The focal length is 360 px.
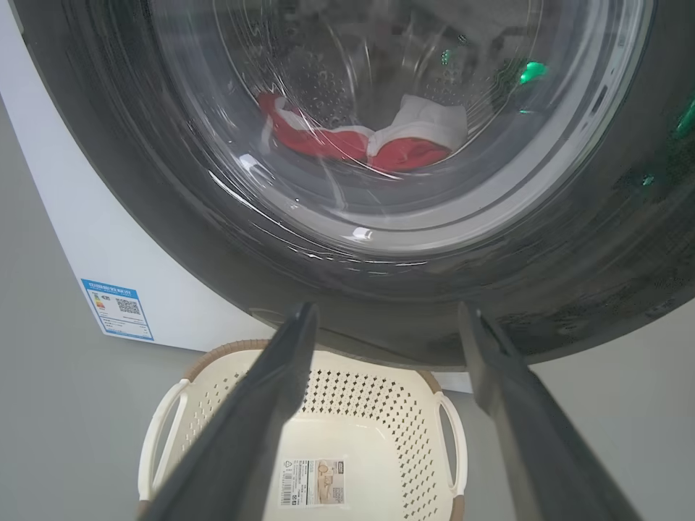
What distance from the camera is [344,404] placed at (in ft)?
1.681

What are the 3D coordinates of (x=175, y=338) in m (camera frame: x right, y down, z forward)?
(-0.249, 0.114, 0.543)

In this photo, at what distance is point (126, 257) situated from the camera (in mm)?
436

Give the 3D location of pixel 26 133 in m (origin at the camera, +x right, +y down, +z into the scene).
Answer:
(-0.294, -0.117, 0.339)

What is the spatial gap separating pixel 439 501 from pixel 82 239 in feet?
1.598

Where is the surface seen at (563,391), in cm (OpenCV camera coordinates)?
(39.6, 24.4, 61.4)

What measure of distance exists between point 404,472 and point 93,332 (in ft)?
1.672

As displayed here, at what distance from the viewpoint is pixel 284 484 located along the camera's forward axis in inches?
17.84

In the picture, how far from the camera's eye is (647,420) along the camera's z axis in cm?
59.5

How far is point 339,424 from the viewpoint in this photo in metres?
0.516

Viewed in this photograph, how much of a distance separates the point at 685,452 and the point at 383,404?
1.874 ft

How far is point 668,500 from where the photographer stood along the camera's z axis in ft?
1.620

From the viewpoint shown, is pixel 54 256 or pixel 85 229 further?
pixel 54 256

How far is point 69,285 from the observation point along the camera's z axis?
63.8 centimetres

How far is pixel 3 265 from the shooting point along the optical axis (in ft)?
2.125

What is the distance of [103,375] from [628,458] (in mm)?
833

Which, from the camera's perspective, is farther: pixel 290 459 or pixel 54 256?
pixel 54 256

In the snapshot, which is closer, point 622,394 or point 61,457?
point 61,457

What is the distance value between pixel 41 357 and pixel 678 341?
1.253 meters

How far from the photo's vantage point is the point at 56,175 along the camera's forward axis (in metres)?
0.368

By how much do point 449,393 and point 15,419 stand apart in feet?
1.974
